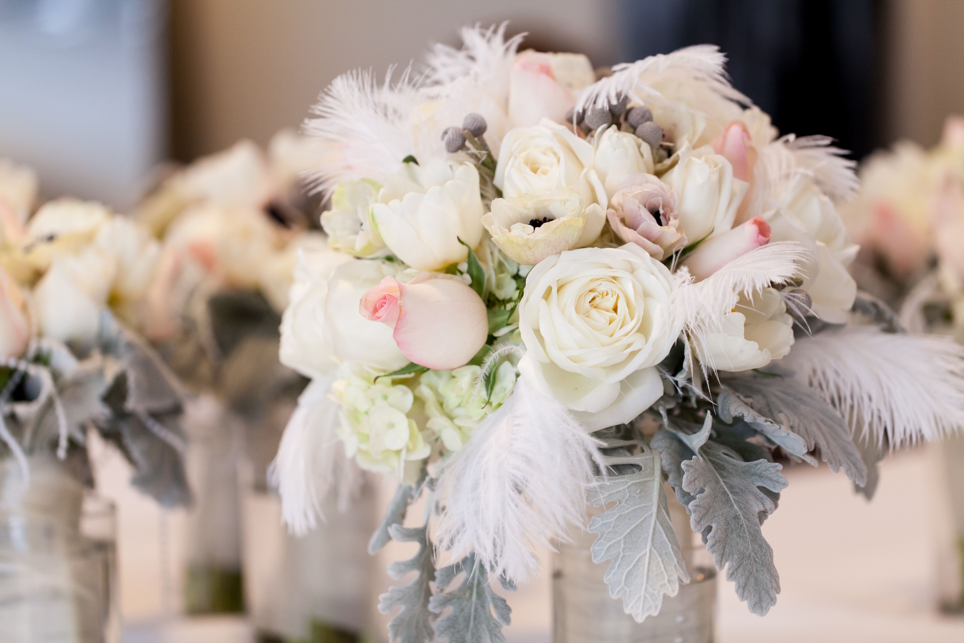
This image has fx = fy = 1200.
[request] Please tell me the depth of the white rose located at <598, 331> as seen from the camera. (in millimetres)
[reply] 505
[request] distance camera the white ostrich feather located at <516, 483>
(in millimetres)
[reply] 501
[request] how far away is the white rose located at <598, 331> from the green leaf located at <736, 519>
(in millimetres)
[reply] 97
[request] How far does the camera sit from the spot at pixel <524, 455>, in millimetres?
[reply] 498
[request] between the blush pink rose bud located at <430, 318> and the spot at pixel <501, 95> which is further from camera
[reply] spot at pixel <501, 95>
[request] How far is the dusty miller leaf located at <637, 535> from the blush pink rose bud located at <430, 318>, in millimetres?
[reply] 126
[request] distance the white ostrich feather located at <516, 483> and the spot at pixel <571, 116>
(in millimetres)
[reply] 180
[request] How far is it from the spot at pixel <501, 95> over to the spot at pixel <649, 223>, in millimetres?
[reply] 119
